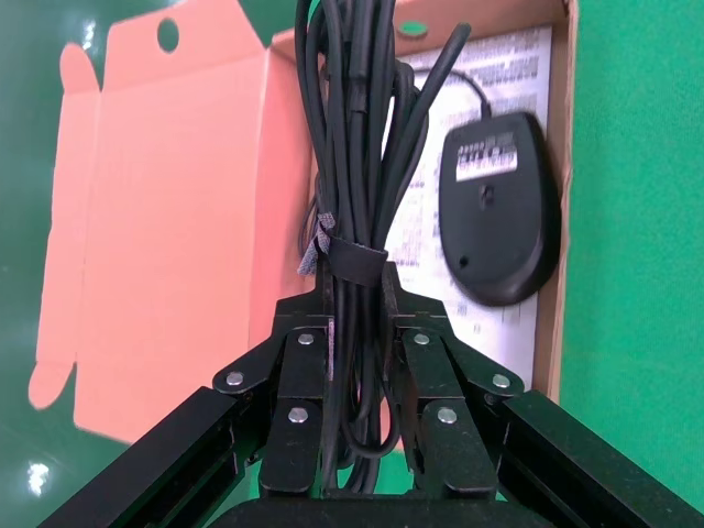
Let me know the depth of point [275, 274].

12.0 inches

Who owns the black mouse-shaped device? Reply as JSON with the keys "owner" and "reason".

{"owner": null, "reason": "The photo doesn't show who owns it, so I can't tell."}

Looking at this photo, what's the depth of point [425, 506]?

2.7 inches

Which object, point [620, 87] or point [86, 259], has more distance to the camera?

point [86, 259]

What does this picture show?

Your black gripper is at a bundle of black cables, above an open cardboard box holding a black mouse-like device and a printed white sheet, on a green surface.

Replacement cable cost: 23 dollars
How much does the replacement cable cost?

The replacement cable costs 23 dollars.

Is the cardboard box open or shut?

Open, lid folded back

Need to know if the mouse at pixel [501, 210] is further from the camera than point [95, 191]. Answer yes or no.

no

